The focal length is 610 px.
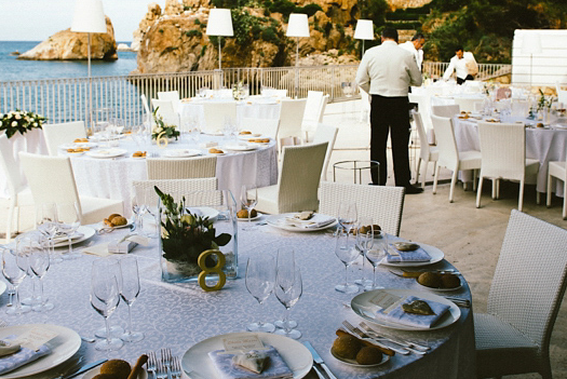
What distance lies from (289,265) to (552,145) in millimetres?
5427

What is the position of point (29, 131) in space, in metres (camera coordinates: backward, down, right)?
(-6.26, -0.61, -2.61)

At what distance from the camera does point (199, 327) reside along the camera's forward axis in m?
1.88

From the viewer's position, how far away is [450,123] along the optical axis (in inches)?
256

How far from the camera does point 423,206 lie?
257 inches

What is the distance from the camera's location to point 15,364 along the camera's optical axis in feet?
5.19

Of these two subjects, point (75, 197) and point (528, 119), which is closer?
point (75, 197)

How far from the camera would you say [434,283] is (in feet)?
7.02

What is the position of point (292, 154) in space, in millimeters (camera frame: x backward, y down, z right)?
(-4512, -261, 66)

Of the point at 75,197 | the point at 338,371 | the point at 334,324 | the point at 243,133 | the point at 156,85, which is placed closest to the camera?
the point at 338,371

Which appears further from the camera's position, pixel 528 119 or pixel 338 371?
pixel 528 119

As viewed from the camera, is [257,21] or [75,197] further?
[257,21]

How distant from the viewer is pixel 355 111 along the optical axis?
14590 mm

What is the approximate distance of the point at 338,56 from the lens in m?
27.1

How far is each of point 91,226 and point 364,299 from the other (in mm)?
1421

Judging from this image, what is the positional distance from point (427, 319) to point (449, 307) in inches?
5.9

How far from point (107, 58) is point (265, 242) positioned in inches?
2309

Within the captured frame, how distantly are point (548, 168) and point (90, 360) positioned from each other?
19.0 feet

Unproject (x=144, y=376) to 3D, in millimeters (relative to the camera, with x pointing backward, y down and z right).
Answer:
(-1555, 464, -347)

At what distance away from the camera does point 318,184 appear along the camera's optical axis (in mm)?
4755

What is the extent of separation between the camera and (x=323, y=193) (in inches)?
133

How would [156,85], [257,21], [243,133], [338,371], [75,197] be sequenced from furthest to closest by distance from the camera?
[257,21] → [156,85] → [243,133] → [75,197] → [338,371]

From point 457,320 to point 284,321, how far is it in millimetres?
528
